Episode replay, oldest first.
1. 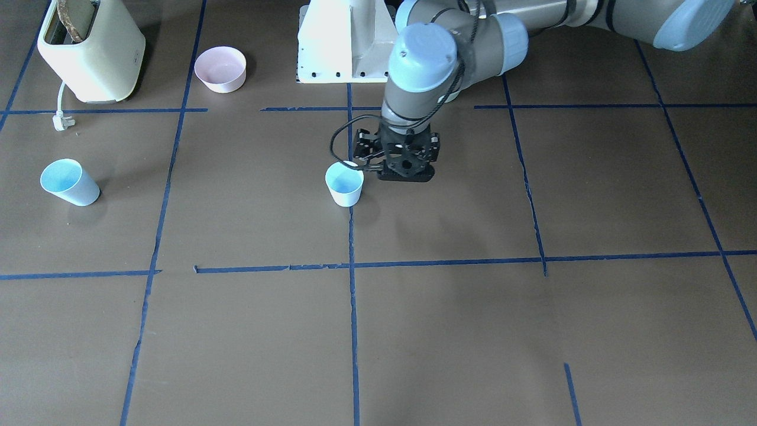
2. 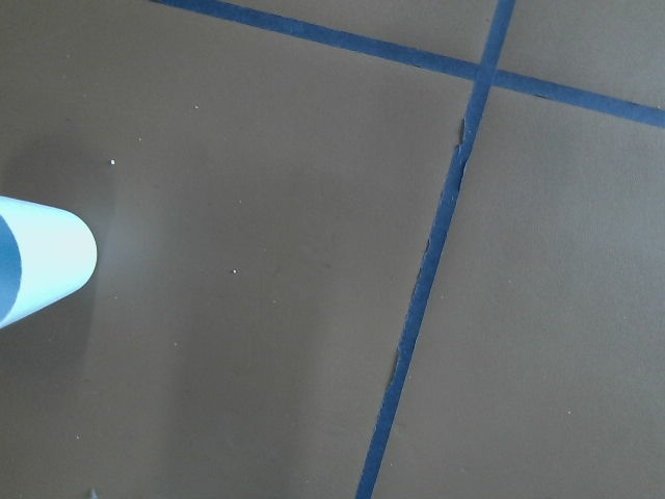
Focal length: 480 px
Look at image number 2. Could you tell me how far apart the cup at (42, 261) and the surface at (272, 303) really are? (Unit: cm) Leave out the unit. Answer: 13
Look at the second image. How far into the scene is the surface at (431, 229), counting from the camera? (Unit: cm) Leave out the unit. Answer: 30
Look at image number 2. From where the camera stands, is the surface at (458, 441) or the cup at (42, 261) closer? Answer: cup at (42, 261)
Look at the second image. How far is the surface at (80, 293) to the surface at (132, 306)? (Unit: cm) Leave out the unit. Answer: 4
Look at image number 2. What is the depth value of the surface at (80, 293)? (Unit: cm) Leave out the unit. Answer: 32
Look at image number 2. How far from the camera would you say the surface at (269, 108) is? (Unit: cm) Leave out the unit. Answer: 30
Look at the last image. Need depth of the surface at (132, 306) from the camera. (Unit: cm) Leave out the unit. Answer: 31
